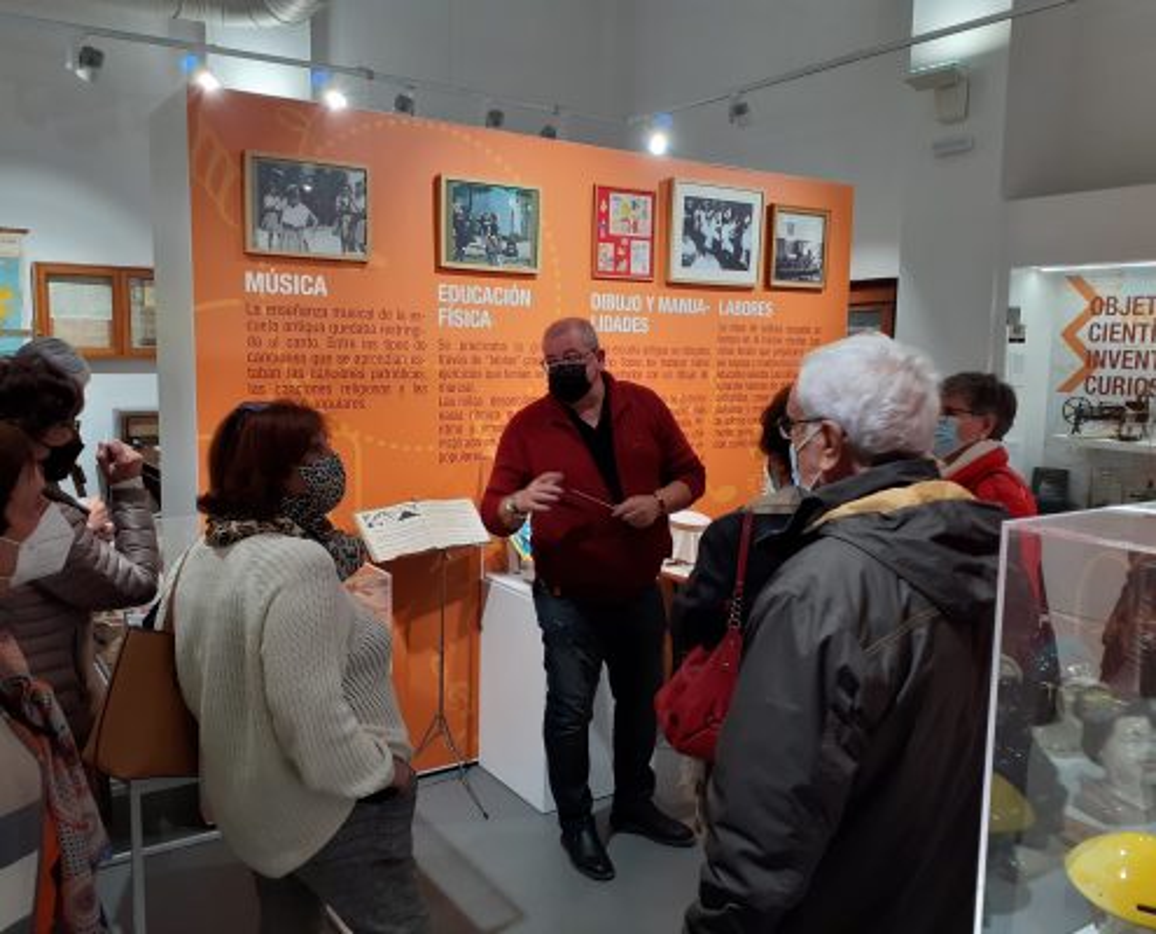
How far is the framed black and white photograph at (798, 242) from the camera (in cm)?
436.3
